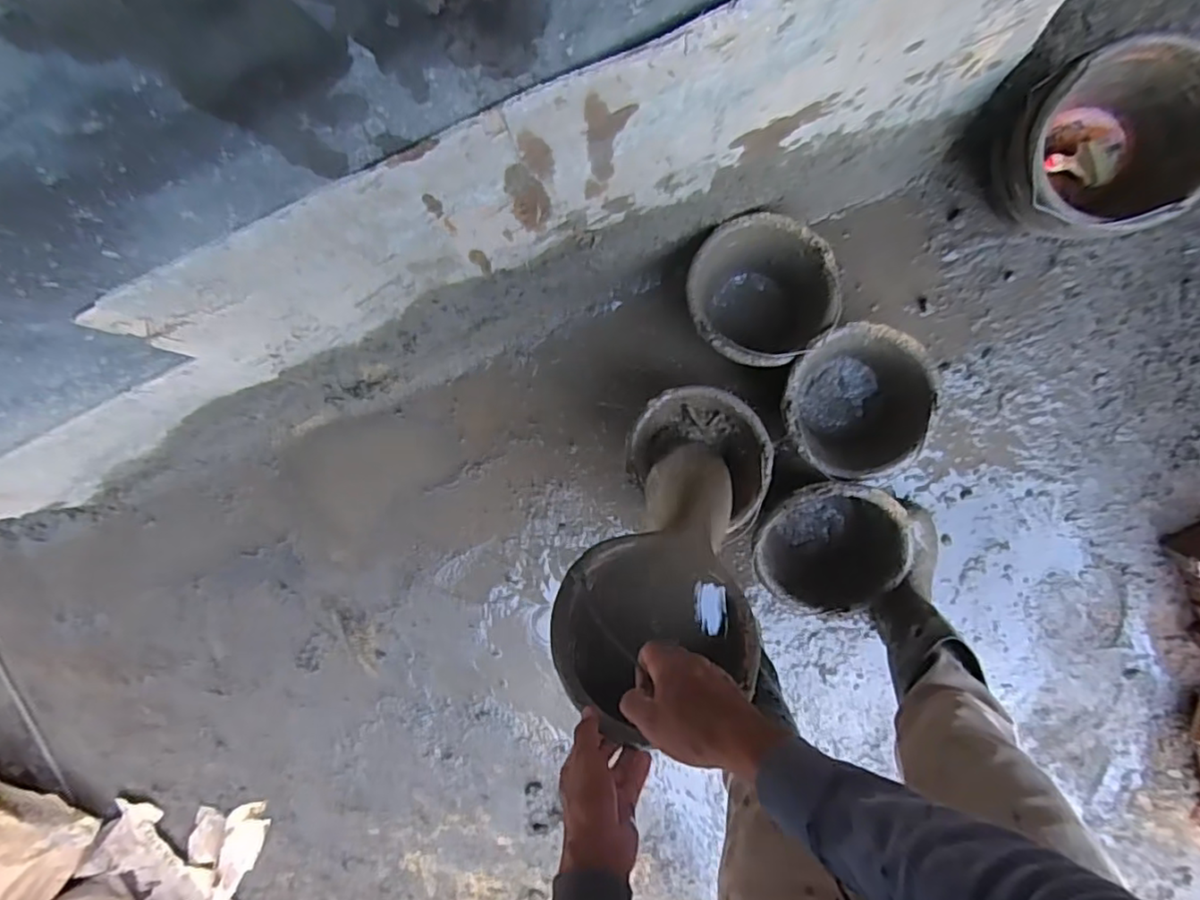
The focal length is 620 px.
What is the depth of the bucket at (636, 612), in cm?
78.8
